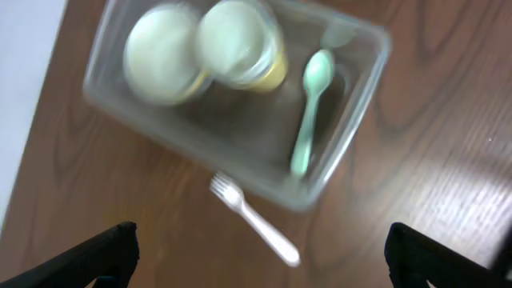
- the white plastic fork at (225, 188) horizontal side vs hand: Left.
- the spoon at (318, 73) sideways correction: Right: 7.6 centimetres.
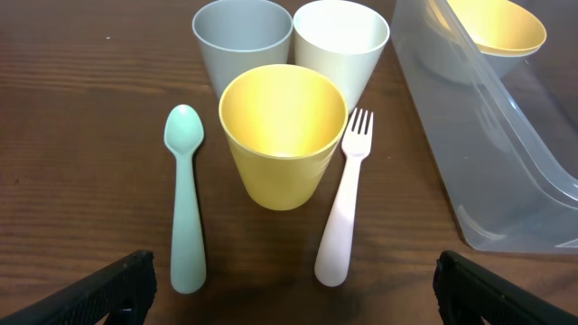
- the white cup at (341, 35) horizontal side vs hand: Right.
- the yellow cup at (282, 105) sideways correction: Left: 0.6 centimetres.
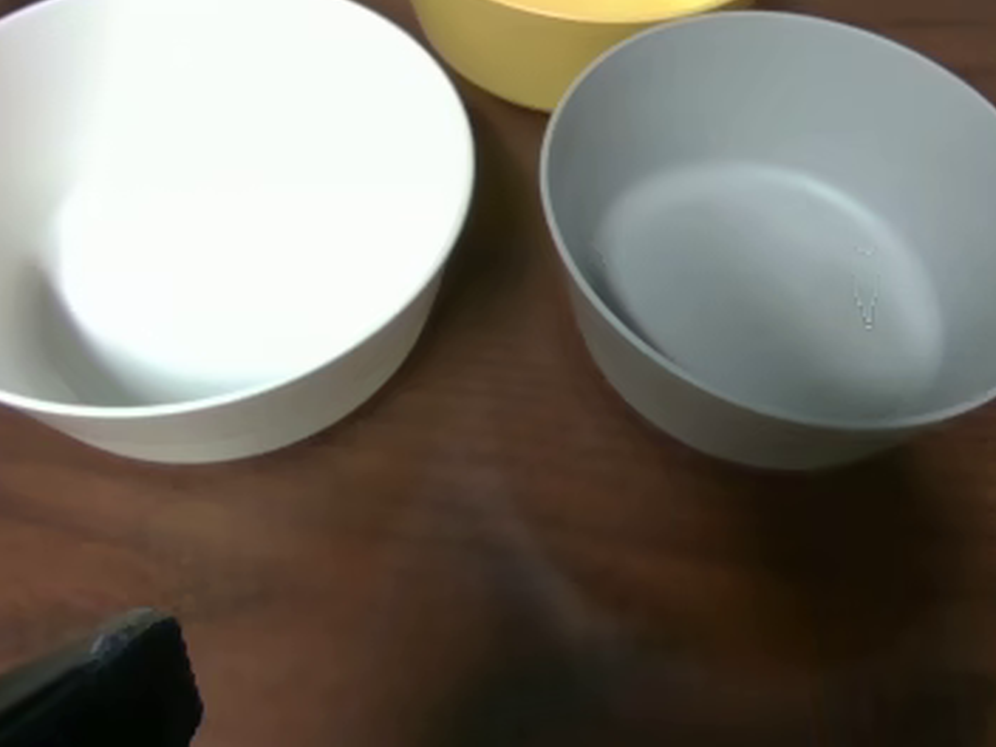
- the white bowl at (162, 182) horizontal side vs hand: Left.
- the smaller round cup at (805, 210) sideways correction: Right: 5.2 centimetres.
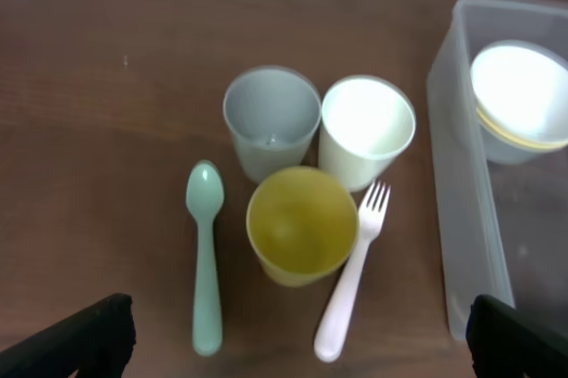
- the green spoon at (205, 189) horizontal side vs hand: Left.
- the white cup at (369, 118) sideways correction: Right: 6.6 centimetres.
